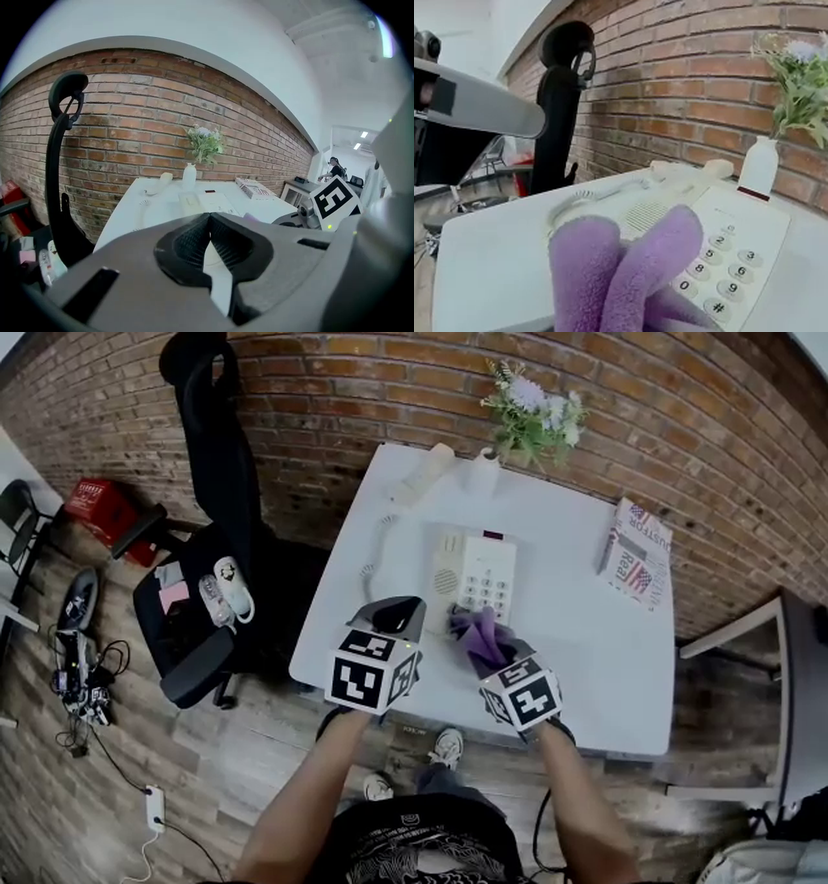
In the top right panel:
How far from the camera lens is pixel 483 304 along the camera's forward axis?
122 millimetres

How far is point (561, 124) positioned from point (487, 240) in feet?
1.387

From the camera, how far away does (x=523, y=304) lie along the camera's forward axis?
0.130 metres

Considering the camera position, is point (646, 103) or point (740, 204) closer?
point (740, 204)

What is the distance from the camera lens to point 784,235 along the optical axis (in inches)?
5.83

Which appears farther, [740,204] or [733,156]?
[733,156]

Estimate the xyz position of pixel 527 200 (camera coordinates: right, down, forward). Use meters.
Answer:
(-0.169, 0.057, 0.326)

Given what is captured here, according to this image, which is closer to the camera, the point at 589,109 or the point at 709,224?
the point at 709,224

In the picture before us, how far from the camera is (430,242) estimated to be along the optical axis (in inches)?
47.01

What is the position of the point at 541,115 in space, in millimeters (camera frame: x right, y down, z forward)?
(-55, -38, 136)

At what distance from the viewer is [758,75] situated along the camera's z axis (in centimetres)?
39.9

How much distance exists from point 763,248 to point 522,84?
2163 mm

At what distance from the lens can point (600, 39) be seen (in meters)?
0.807

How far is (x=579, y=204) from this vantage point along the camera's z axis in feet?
1.033

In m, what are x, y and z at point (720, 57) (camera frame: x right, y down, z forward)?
(0.247, -0.278, 0.460)

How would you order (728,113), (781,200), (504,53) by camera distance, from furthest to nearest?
(504,53) → (728,113) → (781,200)

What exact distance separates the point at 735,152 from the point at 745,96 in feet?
0.442

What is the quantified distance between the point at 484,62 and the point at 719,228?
3.273m

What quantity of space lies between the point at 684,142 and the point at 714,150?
0.097 meters

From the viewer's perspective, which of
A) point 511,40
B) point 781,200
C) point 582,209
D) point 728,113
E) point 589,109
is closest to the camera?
point 582,209

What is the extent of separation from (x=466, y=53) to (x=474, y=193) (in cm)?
192.7

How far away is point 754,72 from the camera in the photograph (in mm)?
404

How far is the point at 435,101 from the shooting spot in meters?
0.086
